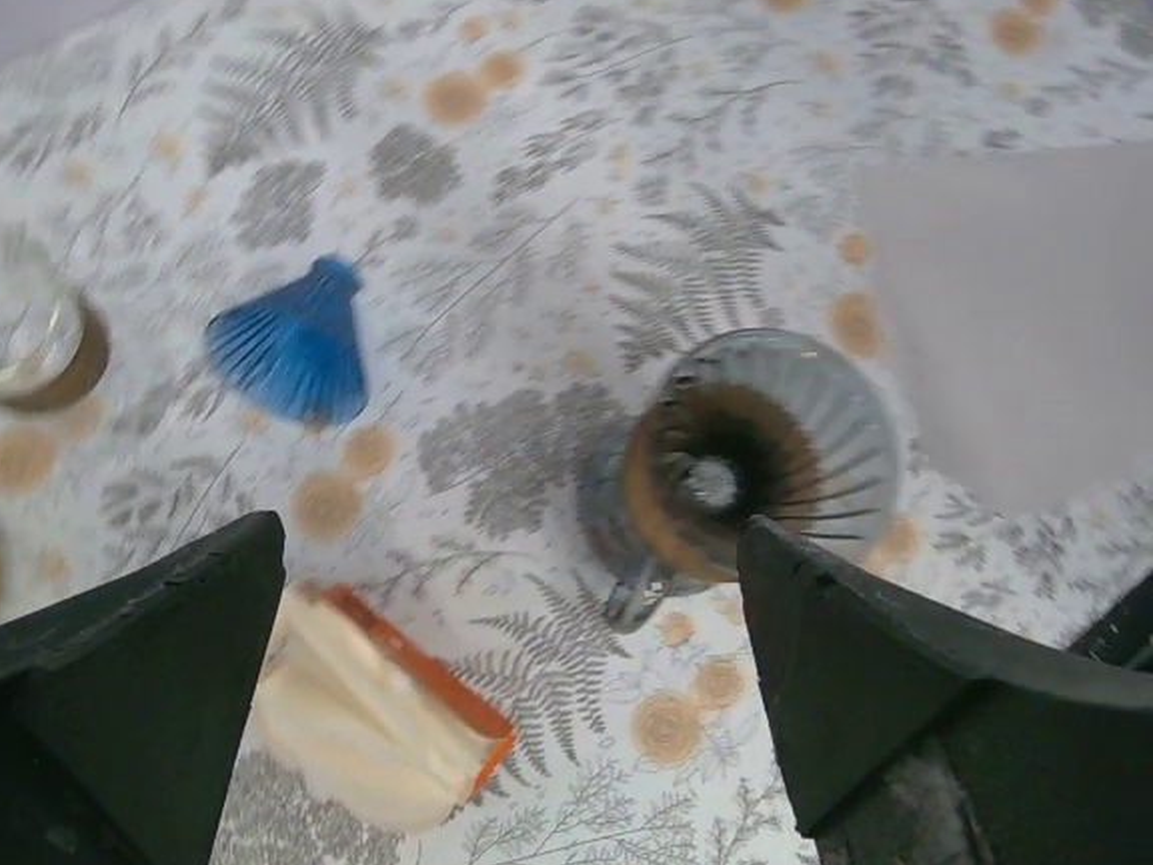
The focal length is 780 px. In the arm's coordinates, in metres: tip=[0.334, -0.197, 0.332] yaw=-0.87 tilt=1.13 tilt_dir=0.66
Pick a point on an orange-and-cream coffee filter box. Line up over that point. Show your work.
Orange-and-cream coffee filter box: pixel (359, 711)
Going straight down, the gripper lands at: (465, 602)
Offset right in the picture ≈ -0.048 m
Offset up in the picture ≈ -0.052 m
Picture right, in the arm's axes = (cos(yaw), sin(yaw)) = (cos(-0.87), sin(-0.87)) = (0.645, -0.764)
Picture up, in the arm's axes = (-sin(yaw), cos(yaw)) = (0.764, 0.645)
Move = offset right · picture right + offset up · picture up = -0.048 · (0.645, -0.764) + (-0.052) · (0.764, 0.645) = (-0.071, 0.003) m
Target = tip + move = (0.334, -0.197) + (-0.071, 0.003) = (0.263, -0.194) m
Length of the move = √((-0.071)² + 0.003²) = 0.071 m
Already lined up (within 0.02 m)? 0.071 ≥ 0.02, so no
